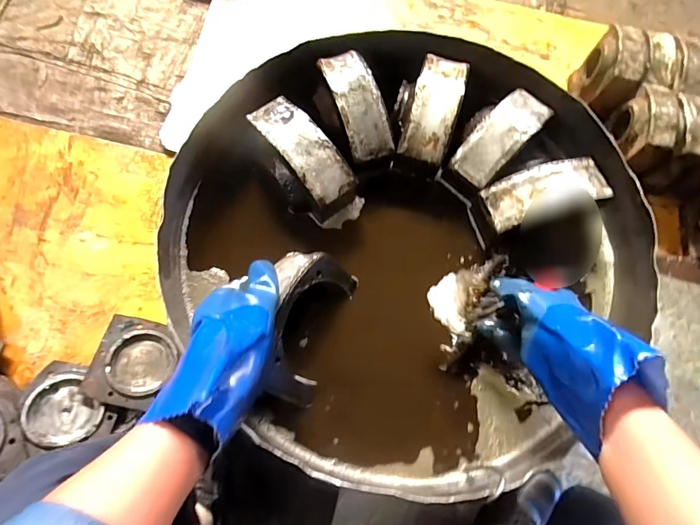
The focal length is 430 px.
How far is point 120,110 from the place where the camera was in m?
1.057

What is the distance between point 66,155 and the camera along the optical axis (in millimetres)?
1010

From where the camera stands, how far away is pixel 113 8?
3.881 feet

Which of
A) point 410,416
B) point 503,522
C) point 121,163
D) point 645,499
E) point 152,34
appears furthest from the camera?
point 152,34

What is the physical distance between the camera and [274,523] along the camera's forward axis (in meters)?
0.738

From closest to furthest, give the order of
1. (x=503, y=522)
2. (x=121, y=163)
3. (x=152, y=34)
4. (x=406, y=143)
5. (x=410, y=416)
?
1. (x=410, y=416)
2. (x=406, y=143)
3. (x=503, y=522)
4. (x=121, y=163)
5. (x=152, y=34)

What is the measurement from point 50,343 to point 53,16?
920 millimetres

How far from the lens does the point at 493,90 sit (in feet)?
2.051

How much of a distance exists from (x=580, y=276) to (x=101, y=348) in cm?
82.0

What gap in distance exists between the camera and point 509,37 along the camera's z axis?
120.0 centimetres

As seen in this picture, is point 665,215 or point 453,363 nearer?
point 453,363

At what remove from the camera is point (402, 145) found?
56.7cm

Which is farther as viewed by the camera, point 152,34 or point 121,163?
point 152,34

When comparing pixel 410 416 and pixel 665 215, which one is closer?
pixel 410 416

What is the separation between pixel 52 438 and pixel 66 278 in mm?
334

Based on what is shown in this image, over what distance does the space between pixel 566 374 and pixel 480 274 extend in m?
0.205

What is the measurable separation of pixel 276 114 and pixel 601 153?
0.436 m

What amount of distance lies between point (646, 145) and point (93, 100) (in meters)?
1.293

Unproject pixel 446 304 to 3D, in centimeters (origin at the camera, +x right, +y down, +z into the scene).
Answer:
(12.3, 5.3, 54.4)

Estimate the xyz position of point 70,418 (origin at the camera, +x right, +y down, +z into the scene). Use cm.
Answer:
(-49.9, 27.9, 76.5)

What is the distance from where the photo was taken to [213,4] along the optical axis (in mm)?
1169

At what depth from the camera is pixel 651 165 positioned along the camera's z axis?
0.947 meters

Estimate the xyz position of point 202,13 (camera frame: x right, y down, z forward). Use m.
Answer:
(-0.402, -0.680, 1.170)
